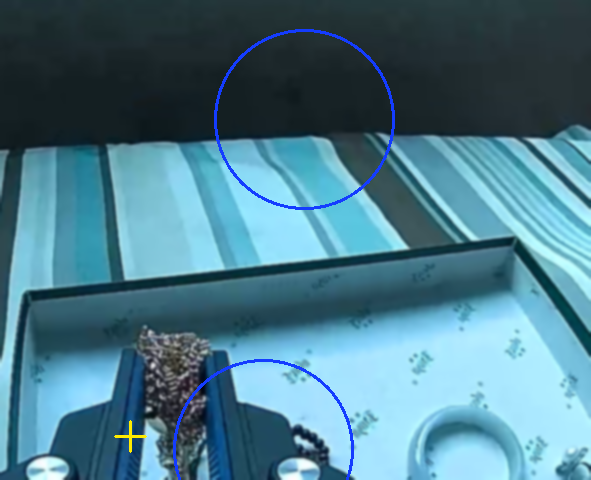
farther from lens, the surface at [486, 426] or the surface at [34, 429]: the surface at [486, 426]
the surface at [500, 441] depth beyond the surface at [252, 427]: 183mm
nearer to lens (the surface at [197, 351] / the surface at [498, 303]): the surface at [197, 351]
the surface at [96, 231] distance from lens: 381mm
